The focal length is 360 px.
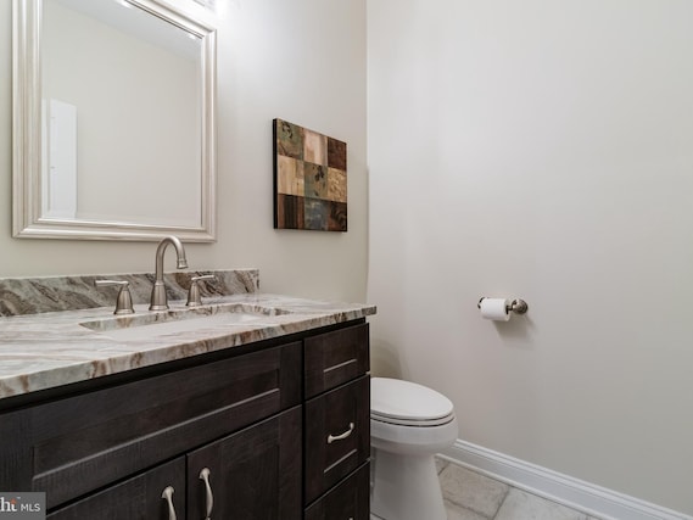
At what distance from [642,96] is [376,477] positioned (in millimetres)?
1813

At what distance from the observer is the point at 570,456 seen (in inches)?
59.4

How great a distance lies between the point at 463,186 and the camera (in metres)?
1.78

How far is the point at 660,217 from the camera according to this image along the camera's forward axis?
1.31 m

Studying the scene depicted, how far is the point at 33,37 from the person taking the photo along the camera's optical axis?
956mm

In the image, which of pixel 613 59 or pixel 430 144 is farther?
pixel 430 144

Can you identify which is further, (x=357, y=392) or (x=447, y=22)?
(x=447, y=22)

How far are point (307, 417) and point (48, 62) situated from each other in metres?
1.18

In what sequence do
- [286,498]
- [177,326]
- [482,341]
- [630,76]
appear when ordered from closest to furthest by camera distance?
[286,498], [177,326], [630,76], [482,341]

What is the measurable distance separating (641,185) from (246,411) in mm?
1575

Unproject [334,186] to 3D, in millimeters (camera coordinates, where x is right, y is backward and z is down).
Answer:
(-62, -1864, -380)

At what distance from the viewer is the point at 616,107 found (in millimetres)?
1391

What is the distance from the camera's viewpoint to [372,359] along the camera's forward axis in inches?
84.0

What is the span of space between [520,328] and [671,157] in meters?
0.86

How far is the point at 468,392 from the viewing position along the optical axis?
5.85 ft

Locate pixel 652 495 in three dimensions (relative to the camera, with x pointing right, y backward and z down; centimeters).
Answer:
(116, -134, 89)

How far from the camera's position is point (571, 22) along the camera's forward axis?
148 centimetres

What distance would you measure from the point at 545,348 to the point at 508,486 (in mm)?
660

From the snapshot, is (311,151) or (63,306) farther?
(311,151)

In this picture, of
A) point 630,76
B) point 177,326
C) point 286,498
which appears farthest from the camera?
point 630,76

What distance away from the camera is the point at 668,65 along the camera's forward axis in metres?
1.29

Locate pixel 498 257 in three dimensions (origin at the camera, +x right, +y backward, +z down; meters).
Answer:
(0.72, -1.67, -0.01)

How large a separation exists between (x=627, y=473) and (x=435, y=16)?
7.33 ft
